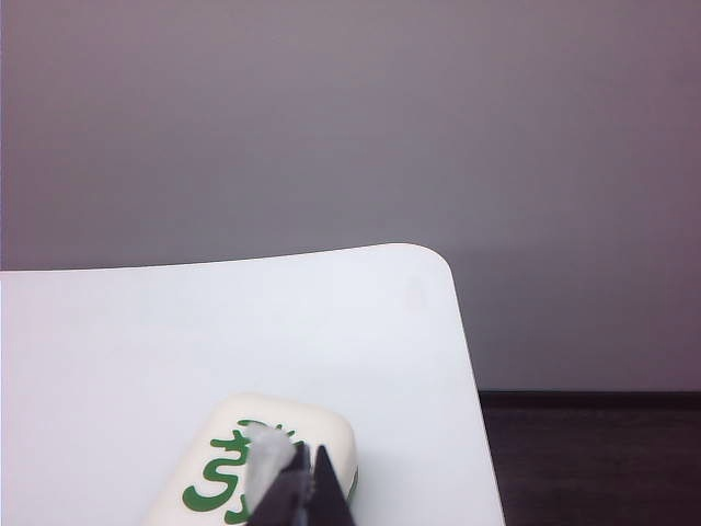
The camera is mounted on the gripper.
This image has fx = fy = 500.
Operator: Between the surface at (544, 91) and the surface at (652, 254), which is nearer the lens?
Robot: surface at (544, 91)
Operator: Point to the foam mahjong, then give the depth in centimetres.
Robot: (225, 472), 24.4cm
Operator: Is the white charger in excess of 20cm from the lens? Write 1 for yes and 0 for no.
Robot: Not visible.
